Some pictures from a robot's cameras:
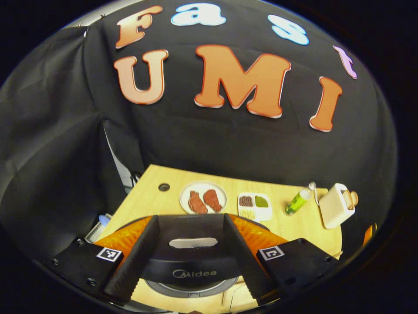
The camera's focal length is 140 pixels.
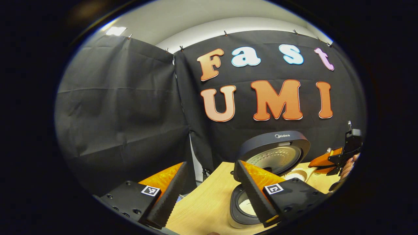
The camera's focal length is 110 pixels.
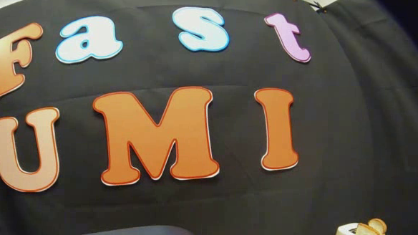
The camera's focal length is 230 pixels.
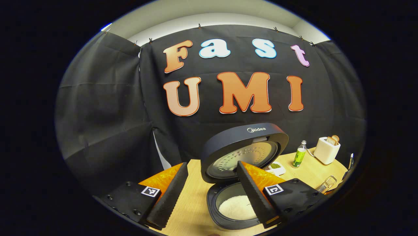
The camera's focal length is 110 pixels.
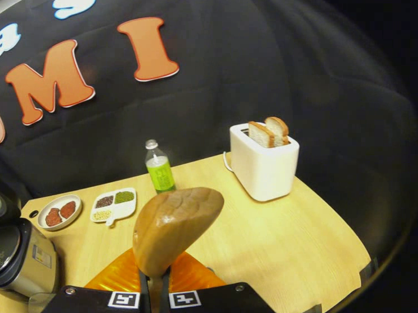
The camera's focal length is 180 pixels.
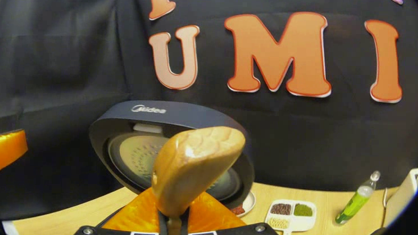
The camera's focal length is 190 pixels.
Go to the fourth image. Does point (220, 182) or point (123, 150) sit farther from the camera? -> Point (123, 150)
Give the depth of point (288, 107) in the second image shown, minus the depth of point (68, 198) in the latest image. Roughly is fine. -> -204 millimeters
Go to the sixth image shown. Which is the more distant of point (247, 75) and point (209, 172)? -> Point (247, 75)
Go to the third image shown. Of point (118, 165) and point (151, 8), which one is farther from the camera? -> Point (151, 8)
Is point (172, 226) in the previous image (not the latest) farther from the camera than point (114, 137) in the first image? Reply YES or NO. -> NO
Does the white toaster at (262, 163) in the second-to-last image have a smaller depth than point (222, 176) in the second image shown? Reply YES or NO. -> YES
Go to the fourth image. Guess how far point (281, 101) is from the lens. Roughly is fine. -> 556 millimeters
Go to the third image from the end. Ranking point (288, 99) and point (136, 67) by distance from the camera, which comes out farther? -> Point (136, 67)
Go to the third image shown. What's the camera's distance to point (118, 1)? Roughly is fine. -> 713 millimeters
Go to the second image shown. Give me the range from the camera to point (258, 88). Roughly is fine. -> 603 millimeters
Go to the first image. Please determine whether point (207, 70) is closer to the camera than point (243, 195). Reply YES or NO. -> YES
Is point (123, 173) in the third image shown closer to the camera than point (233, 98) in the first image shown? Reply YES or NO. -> NO
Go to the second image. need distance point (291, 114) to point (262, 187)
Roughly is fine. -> 659 millimeters
